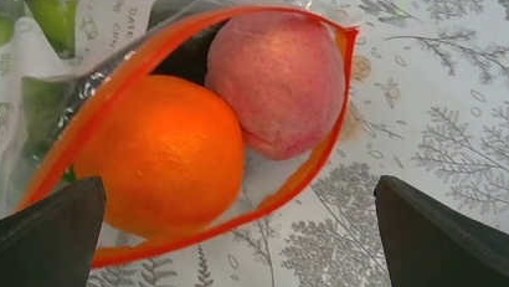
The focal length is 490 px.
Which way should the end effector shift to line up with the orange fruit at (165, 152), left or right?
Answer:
I'd say left.
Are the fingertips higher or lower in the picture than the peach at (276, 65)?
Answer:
In the picture, the fingertips appear lower than the peach at (276, 65).
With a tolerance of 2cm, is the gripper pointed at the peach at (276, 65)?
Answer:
no
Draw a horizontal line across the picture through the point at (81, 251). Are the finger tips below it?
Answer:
No.
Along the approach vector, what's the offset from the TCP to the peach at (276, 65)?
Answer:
The peach at (276, 65): 8cm.
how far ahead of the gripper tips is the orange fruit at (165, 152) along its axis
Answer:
4cm more.
